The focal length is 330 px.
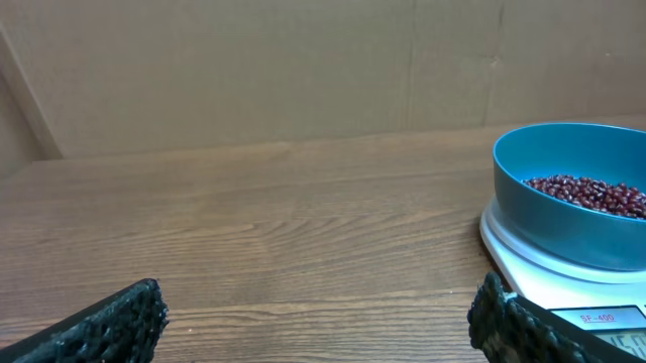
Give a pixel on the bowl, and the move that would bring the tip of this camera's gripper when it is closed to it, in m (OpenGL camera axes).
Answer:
(565, 216), offset (0.174, 0.009, -0.137)

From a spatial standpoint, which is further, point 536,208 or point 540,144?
point 540,144

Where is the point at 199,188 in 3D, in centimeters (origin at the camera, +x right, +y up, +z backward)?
(-18.7, -0.8, -48.8)

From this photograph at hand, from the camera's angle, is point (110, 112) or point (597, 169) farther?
point (110, 112)

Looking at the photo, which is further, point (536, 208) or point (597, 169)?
point (597, 169)

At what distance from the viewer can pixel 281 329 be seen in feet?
0.899

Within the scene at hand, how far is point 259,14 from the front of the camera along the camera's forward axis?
0.512 metres

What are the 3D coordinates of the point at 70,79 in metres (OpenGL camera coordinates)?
(-0.431, 0.175, -0.549)

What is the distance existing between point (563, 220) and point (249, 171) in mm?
408

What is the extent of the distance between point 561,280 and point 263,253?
0.276m

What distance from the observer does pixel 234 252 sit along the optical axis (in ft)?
1.179

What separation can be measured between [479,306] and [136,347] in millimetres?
96

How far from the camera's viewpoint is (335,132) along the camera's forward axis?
0.613 m

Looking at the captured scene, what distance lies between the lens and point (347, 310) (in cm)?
28.6

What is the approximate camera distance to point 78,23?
508 millimetres

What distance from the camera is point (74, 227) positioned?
0.424m

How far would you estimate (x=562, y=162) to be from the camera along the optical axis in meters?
0.349

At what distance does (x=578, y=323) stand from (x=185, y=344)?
1.002 feet
